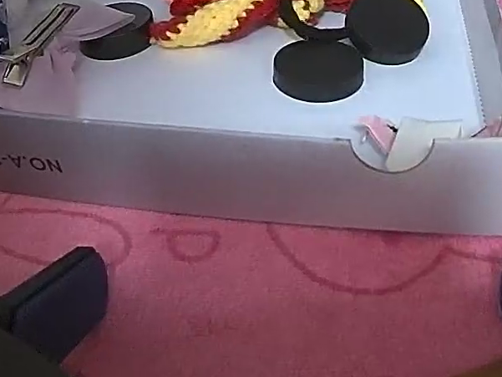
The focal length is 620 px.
> Is this statement false or true: the metal hair clip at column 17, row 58 is not to the left of the black disc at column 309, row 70?
false
> Sweeping your gaze from the left side of the picture, which of the black disc or the metal hair clip would you notice earlier?
the metal hair clip
